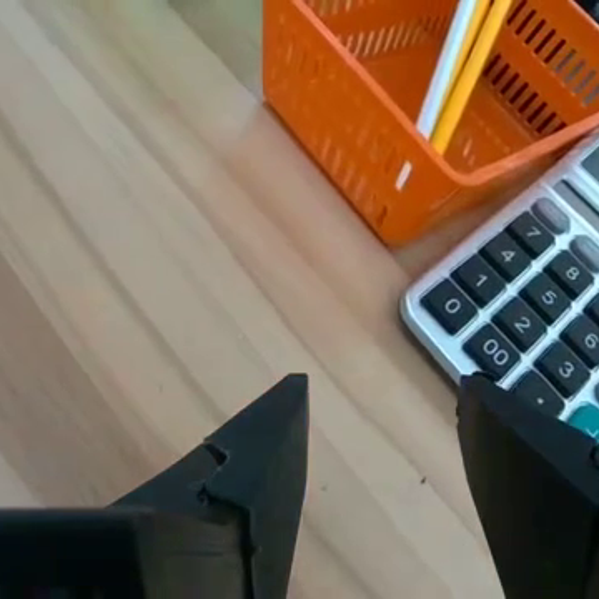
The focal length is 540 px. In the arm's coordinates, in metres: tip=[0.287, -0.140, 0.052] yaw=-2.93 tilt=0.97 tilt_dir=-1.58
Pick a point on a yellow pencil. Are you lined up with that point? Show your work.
Yellow pencil: pixel (488, 34)
Where the gripper would land if lowered vertically: (307, 475)
Offset right in the picture ~ 0.061 m
Offset up in the picture ~ 0.182 m
Picture right, in the arm's axes = (cos(yaw), sin(yaw)) = (cos(-2.93), sin(-2.93)) = (-0.978, -0.210)
Picture up, in the arm's axes = (-sin(yaw), cos(yaw)) = (0.210, -0.978)
Move = offset right * picture right + offset up * picture up = 0.061 * (-0.978, -0.210) + 0.182 * (0.210, -0.978) = (-0.021, -0.191) m
Target = tip + move = (0.287, -0.140) + (-0.021, -0.191) = (0.266, -0.331) m
Distance to move = sqrt((-0.021)**2 + (-0.191)**2) = 0.192 m
Lined up (within 0.02 m)? 0.192 >= 0.02, so no
